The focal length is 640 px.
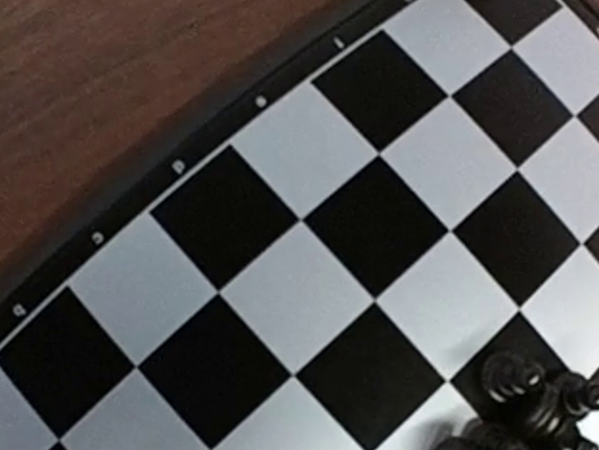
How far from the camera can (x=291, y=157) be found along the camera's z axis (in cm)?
19.2

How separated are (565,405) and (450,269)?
5.3cm

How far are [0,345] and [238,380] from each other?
0.235ft

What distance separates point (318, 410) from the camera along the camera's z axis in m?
0.175

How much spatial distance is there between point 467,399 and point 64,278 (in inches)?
4.84

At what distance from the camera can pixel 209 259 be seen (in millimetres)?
183

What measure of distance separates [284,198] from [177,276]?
0.038 m

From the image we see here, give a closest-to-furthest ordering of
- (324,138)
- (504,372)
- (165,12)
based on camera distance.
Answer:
(504,372) < (324,138) < (165,12)

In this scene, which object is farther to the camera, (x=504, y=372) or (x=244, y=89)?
(x=244, y=89)

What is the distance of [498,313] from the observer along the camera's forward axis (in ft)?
0.605

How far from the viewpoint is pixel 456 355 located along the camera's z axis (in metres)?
0.181

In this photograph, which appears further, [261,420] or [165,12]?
[165,12]

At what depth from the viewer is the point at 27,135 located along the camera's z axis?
0.679 feet

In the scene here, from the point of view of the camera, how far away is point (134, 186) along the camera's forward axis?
7.39 inches

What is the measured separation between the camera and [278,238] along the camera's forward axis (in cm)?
18.6

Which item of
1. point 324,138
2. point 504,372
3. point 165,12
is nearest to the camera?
point 504,372

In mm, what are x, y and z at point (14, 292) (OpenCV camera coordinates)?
(-84, 18, 178)

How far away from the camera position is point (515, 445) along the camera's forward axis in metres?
0.153

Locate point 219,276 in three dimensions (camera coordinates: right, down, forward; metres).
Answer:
(-0.023, 0.015, 0.182)

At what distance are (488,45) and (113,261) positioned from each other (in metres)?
0.139

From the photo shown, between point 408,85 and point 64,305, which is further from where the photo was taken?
point 408,85

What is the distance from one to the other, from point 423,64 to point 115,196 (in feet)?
0.343

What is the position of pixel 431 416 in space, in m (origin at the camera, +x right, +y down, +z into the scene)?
(0.038, 0.054, 0.176)
